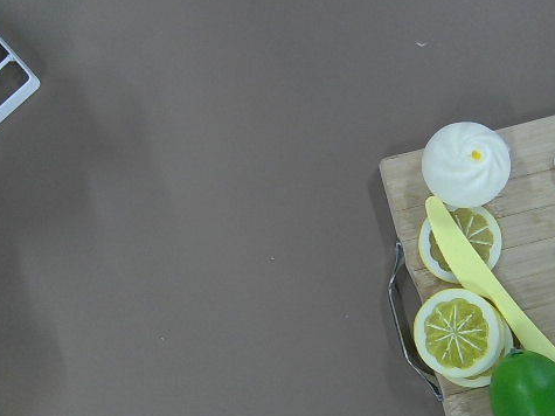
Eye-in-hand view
[request] In this picture, how far from the camera is the spot at (266, 133)? Round it. Don't use digits.
[reply] Forty-two centimetres.
[request] What is the depth value of the spot at (39, 228)? Round it. Don't use digits.
[reply] Forty-three centimetres.
[request] how far between the spot at (290, 383) and the spot at (281, 119)
Round it. Don't use digits.
[reply] Twenty centimetres.
[request] If I'm looking through this camera, how far away is the spot at (281, 119)? Round it. Don't use digits.
[reply] Forty-two centimetres.
[request] So how far is the spot at (508, 267) from the spot at (485, 387)? Round it. Don't use digits.
[reply] Nine centimetres.
[request] What's the depth to the spot at (290, 383)? Round it. Don't use digits.
[reply] Thirty-nine centimetres.
[request] Give me the range from the camera to the spot at (508, 267). Round it. Don't use digits.
[reply] Thirty-eight centimetres.
